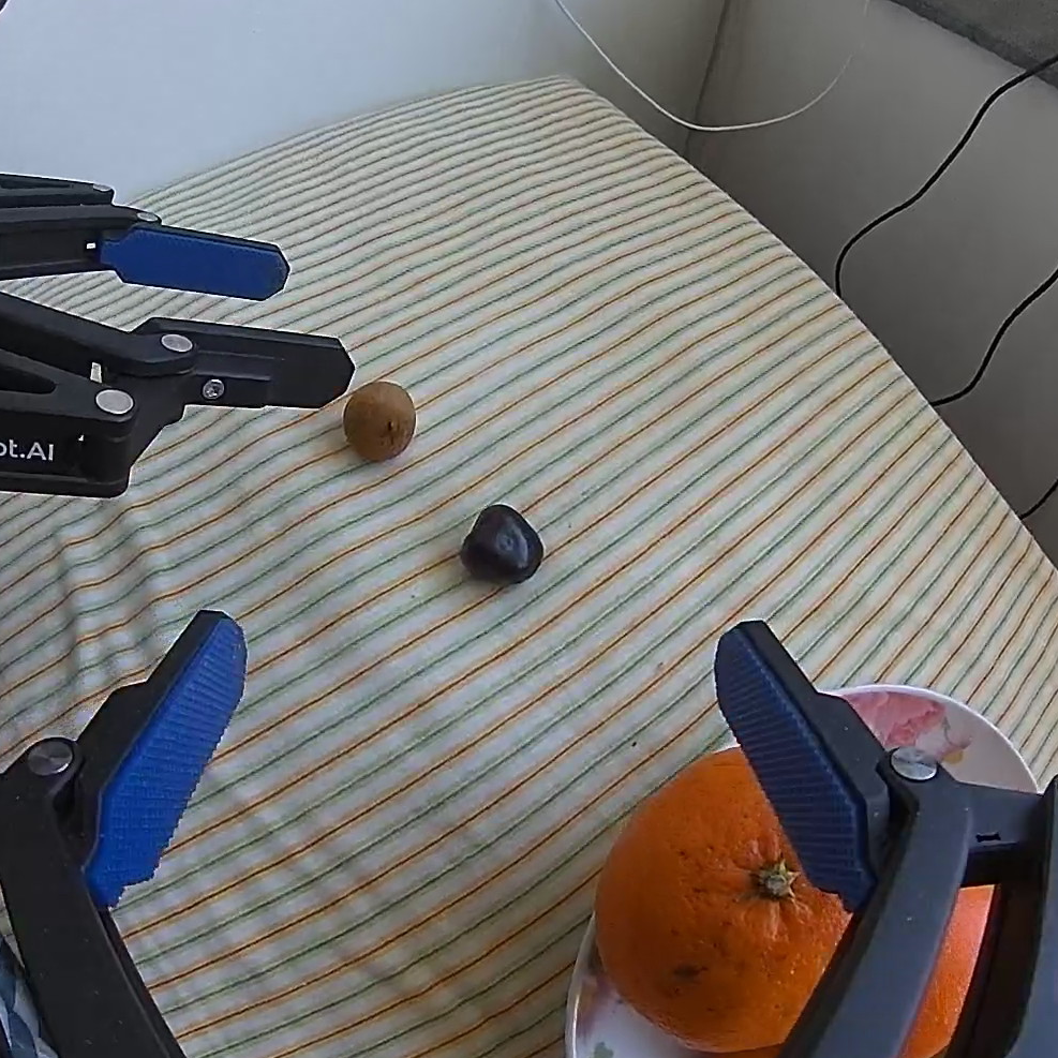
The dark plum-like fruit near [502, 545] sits 20 cm from the camera.
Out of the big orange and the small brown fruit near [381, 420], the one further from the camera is the small brown fruit.
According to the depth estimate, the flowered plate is 15 cm from the camera.
